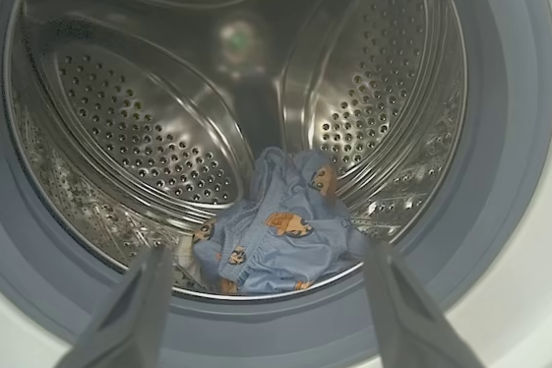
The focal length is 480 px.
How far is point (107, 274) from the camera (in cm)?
34.2
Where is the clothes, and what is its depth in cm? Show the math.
Position in the image: (276, 236)
Endpoints: (192, 257), (335, 197)
Size in the image = sqrt((335 - 192)^2 + (257 - 197)^2) = 155 px
Real size: about 14.8 cm
Depth = focal length * real size / size in the image = 480 * 14.8 / 155 = 45.8 cm
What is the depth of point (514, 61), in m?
0.24
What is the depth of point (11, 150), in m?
0.28
